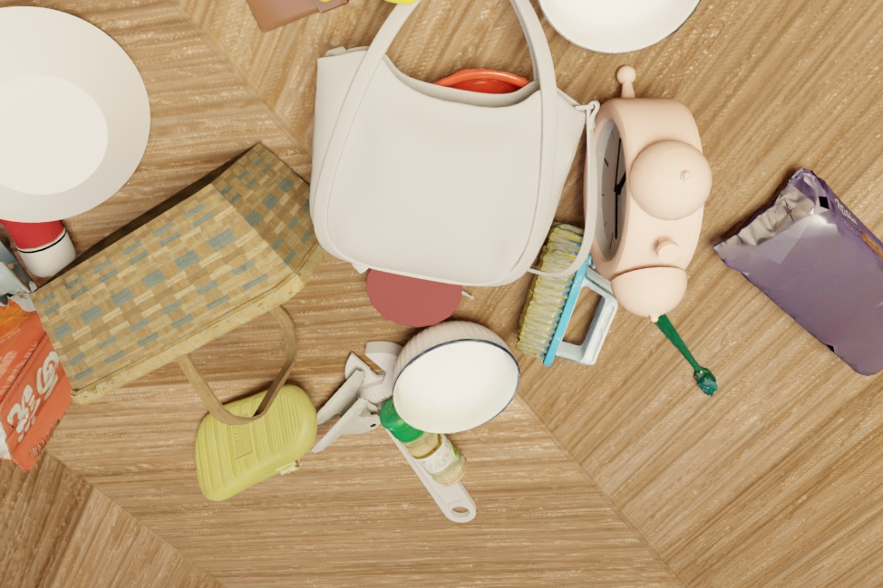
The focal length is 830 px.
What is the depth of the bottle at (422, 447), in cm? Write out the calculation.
Edges: (383, 402), (461, 477)
True size across the view ≈ 10.8 cm
Size in pixels = √((461 - 383)² + (477 - 402)²) = 108 px
Depth = focal length · true size / size in pixels = 830 · 10.8 / 108 = 83.0 cm
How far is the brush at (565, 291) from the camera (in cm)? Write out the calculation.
Edges: (583, 229), (539, 359)
True size across the view ≈ 11.9 cm
Size in pixels = √((583 - 539)² + (359 - 229)²) = 137 px
Depth = focal length · true size / size in pixels = 830 · 11.9 / 137 = 72.1 cm
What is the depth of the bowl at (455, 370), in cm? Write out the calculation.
Edges: (393, 377), (520, 377)
True size across the view ≈ 11.7 cm
Size in pixels = 520 - 393 = 127 px
Depth = focal length · true size / size in pixels = 830 · 11.7 / 127 = 76.5 cm
